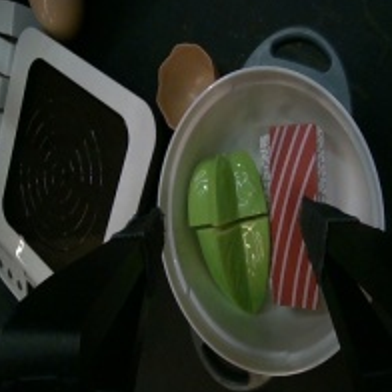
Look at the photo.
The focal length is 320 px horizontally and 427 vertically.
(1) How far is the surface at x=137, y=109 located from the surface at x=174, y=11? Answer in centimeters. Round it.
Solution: Approximately 6cm.
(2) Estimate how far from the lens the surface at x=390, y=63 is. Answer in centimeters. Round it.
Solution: Its depth is about 16cm.
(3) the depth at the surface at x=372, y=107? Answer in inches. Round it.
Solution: Its depth is about 7in.
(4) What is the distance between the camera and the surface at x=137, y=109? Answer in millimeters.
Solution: That's 231mm.
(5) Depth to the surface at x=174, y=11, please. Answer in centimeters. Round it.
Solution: Around 22cm.
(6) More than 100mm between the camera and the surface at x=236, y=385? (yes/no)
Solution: yes
